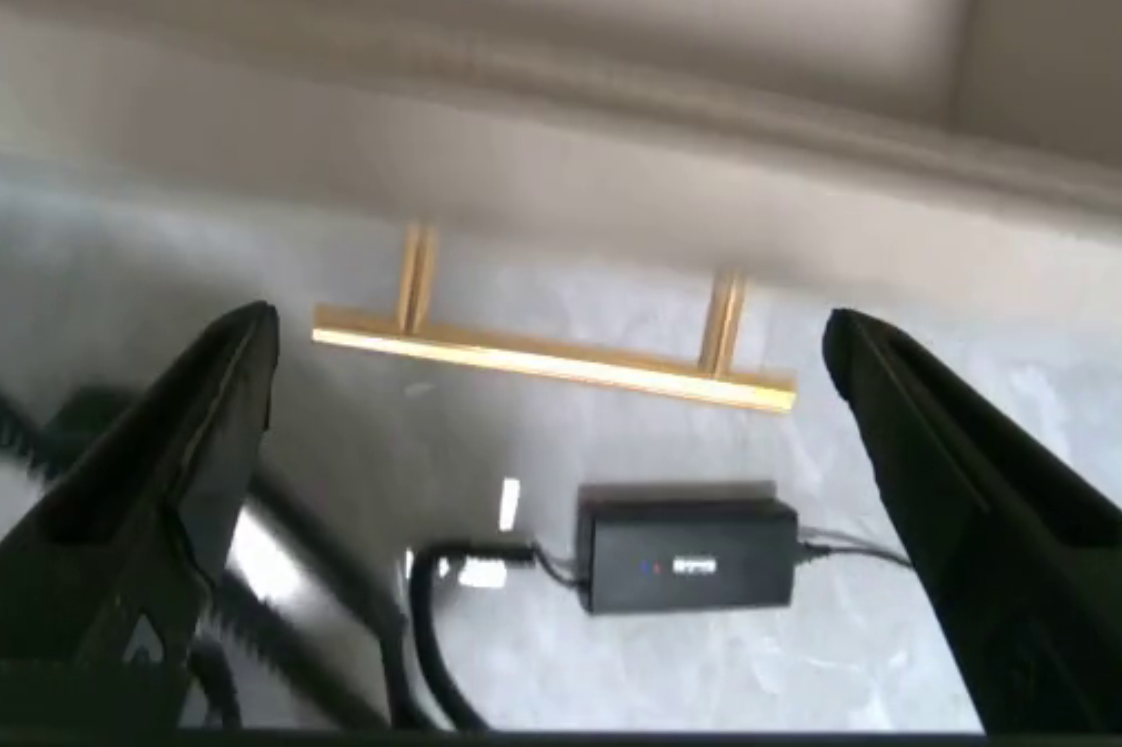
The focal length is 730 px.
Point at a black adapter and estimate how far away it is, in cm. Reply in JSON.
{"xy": [676, 554], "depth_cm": 66.9}
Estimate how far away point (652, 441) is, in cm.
68.8
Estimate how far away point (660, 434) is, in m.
0.688
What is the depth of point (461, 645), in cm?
69.9
